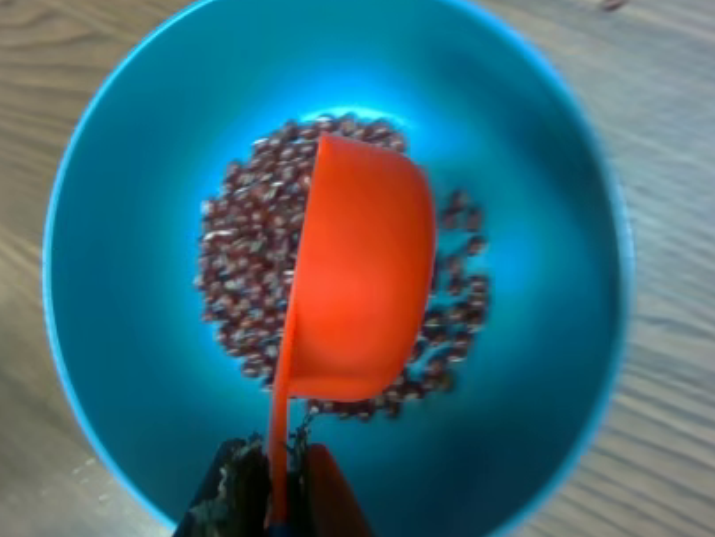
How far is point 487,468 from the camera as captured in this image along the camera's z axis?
0.168 meters

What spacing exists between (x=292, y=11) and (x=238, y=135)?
2.31 inches

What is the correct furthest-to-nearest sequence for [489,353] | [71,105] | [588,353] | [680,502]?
[71,105] > [680,502] > [489,353] > [588,353]

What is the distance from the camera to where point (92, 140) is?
0.561 feet

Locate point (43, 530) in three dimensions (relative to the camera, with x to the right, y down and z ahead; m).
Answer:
(-0.174, 0.146, 0.300)

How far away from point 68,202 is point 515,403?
152 millimetres

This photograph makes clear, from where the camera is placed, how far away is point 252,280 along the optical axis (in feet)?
0.701

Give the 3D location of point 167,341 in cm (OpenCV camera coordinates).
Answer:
(-7.2, 2.7, 21.0)

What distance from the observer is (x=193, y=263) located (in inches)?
8.61

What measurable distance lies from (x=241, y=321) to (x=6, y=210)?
0.180 meters

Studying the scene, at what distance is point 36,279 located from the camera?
296 millimetres

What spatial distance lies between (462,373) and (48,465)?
237mm

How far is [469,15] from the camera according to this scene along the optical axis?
140 millimetres

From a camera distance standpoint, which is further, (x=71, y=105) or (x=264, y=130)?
(x=71, y=105)

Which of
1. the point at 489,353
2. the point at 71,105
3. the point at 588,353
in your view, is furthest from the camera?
the point at 71,105

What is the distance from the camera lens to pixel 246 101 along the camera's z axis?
0.663 ft

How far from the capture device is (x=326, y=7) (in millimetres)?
162

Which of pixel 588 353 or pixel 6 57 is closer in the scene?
pixel 588 353

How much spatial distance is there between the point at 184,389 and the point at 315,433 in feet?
0.168

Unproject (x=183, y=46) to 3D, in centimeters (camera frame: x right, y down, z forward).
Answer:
(-5.3, -6.7, 16.7)

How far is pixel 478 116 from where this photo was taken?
0.188 metres

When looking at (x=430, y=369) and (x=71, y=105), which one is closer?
(x=430, y=369)
